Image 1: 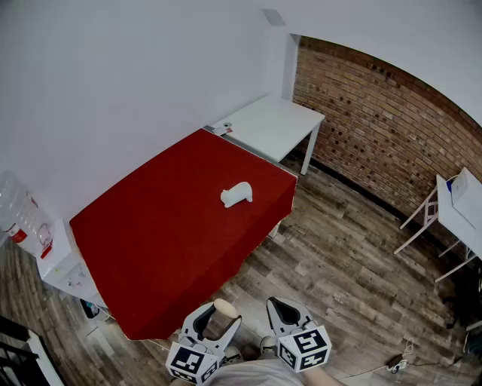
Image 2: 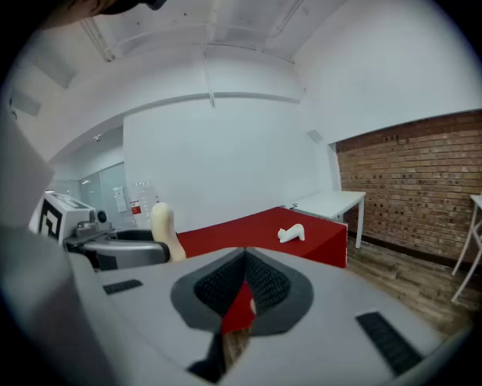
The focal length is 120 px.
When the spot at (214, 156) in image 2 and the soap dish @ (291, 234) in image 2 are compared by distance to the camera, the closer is the soap dish @ (291, 234) in image 2.
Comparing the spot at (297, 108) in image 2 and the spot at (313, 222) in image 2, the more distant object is the spot at (297, 108) in image 2.
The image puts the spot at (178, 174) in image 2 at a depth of 106.1 centimetres.
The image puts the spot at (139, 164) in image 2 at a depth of 93.4 centimetres.
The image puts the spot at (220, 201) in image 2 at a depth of 119.2 centimetres.
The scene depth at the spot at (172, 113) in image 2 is 98.8 centimetres.
